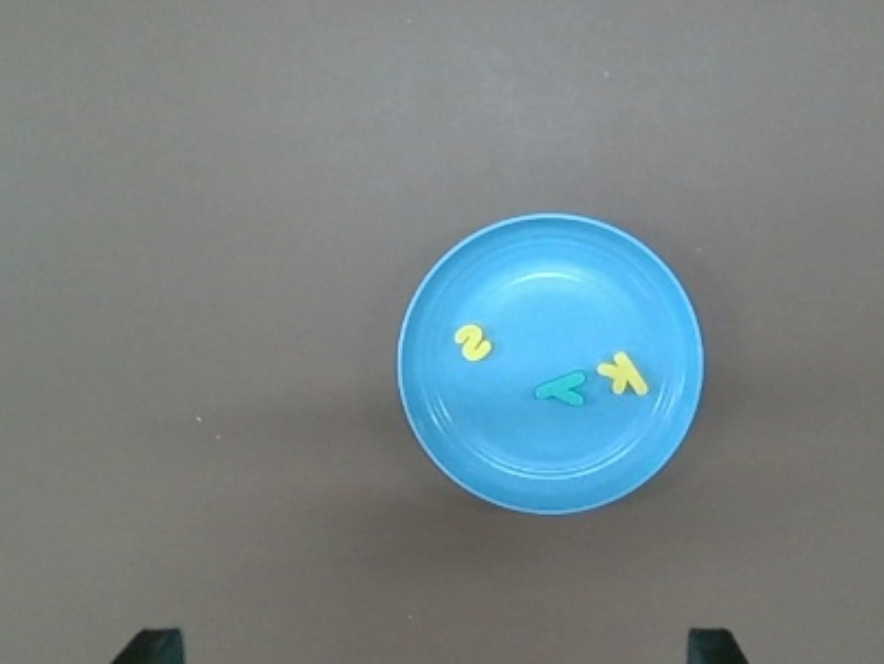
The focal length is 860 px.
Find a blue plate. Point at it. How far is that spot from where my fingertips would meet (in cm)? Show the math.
Where the fingertips would meet: pixel (439, 648), depth ≈ 16.4 cm
Blue plate: pixel (553, 366), depth ≈ 57.0 cm
Ahead = object depth − fingertip depth = 57.0 − 16.4 = 40.6 cm
Right of the fingertips ≈ 5.0 cm
Down from the fingertips ≈ -3.6 cm
Total distance = √(ahead² + right² + down²) = √(40.6² + 5.0² + (-3.6)²) = 41.1 cm
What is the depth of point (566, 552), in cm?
59.2
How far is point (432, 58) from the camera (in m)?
0.556
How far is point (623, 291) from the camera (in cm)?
56.3
